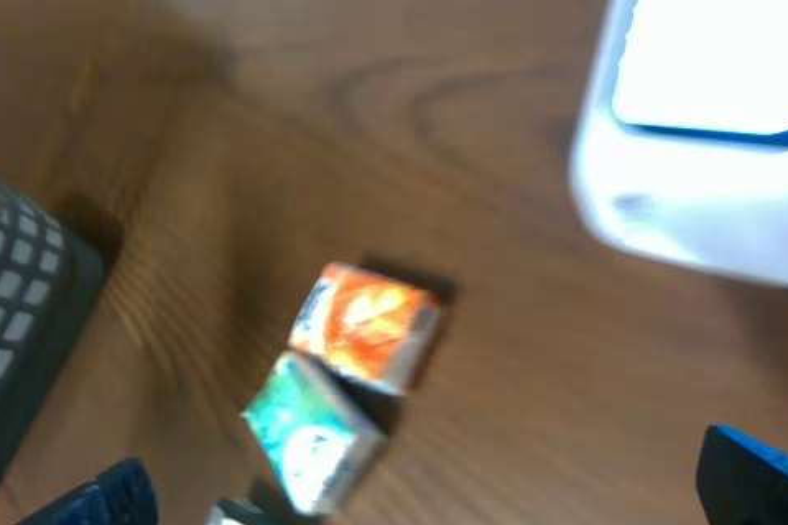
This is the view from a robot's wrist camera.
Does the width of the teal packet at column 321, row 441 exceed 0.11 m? no
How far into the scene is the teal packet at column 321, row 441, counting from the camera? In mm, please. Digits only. 266
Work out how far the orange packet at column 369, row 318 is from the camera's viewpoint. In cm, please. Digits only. 27.8
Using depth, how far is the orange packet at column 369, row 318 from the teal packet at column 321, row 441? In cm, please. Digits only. 6.6
